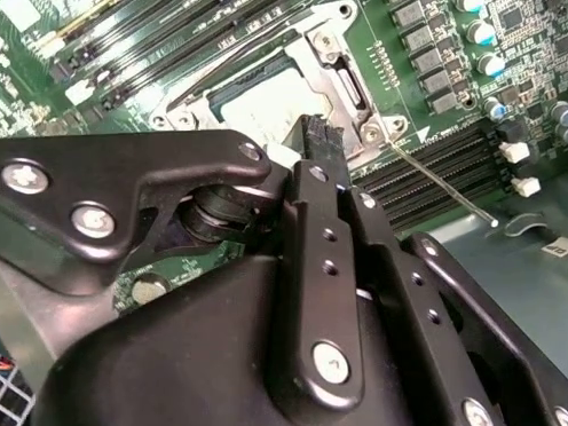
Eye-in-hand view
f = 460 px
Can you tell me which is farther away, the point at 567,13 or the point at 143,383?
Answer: point at 567,13
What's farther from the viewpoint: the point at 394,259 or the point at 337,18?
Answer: point at 337,18
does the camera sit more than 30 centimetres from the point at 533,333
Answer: no
